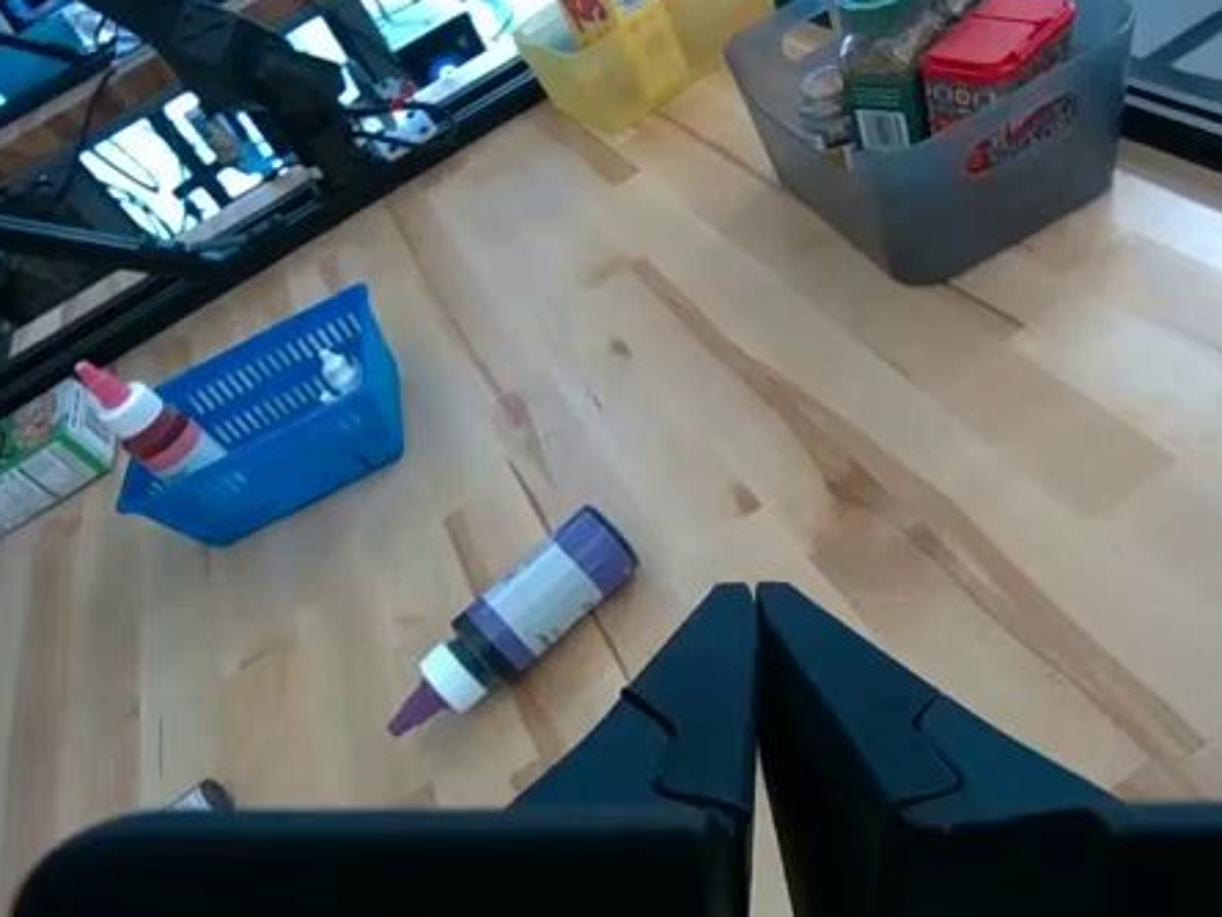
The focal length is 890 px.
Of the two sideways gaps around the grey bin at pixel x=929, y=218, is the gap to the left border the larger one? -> Yes
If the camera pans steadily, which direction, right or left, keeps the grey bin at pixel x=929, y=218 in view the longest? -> Right
